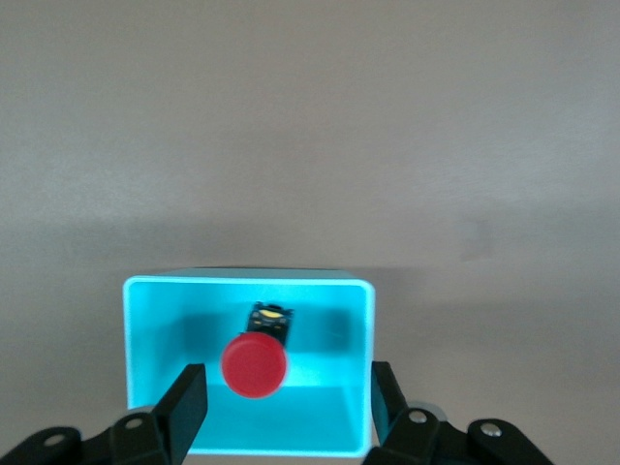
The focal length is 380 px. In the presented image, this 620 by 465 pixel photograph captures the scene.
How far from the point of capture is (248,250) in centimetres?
28.2

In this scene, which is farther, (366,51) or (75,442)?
(366,51)

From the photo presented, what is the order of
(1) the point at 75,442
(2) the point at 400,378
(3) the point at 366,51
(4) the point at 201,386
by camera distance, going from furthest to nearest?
(2) the point at 400,378, (3) the point at 366,51, (4) the point at 201,386, (1) the point at 75,442

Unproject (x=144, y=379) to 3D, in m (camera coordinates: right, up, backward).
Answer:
(-0.105, -0.089, -0.233)

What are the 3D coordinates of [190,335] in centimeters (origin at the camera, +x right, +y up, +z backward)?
(-9.4, -7.6, -28.7)

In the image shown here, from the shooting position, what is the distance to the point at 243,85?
0.27 meters

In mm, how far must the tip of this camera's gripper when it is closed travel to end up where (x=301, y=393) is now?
131

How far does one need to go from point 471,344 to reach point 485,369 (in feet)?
0.08

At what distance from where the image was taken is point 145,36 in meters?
0.27

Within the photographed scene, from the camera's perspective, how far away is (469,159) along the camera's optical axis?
0.901 ft

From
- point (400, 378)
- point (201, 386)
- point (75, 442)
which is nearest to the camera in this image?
point (75, 442)

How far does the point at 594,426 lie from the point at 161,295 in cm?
34.3

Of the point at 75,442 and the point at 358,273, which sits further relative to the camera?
the point at 358,273

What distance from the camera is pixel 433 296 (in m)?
0.28

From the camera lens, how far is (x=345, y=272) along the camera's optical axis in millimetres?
276

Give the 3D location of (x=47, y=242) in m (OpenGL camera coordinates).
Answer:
(-0.201, -0.005, -0.282)

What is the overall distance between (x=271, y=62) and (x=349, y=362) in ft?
0.74

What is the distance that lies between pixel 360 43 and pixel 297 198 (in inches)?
4.71

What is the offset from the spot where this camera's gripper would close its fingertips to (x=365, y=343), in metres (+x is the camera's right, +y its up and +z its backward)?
(0.041, 0.000, -0.053)

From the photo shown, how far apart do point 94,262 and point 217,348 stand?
0.375 feet

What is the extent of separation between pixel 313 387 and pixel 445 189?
7.10 inches

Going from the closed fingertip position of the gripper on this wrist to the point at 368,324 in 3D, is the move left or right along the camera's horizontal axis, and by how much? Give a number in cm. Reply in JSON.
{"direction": "right", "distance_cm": 4.2}

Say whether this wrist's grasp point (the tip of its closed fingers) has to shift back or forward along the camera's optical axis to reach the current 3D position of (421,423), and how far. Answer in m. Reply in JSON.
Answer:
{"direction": "back", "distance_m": 0.057}

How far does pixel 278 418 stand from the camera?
25.5 cm

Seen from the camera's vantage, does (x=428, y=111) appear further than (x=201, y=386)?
Yes

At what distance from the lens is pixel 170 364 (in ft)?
0.88

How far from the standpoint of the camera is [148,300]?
23.4 centimetres
